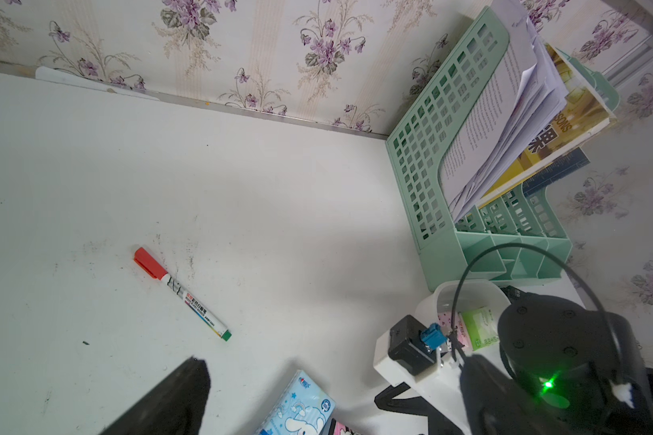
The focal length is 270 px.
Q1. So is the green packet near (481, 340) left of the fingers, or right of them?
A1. right

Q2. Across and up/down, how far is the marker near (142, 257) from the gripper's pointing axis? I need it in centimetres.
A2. left by 22.2 / down by 9.1

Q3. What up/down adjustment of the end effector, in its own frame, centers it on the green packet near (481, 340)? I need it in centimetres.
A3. down by 25.1

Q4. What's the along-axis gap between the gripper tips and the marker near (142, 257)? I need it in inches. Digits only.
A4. 7.6

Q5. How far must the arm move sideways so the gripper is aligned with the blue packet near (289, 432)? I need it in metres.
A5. left by 0.048

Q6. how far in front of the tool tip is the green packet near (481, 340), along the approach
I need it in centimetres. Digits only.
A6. 22.0

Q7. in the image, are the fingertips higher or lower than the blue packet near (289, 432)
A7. higher

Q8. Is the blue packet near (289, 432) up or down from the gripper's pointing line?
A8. down

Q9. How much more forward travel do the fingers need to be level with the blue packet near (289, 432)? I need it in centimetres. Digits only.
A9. 8.9

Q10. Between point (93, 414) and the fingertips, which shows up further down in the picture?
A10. point (93, 414)

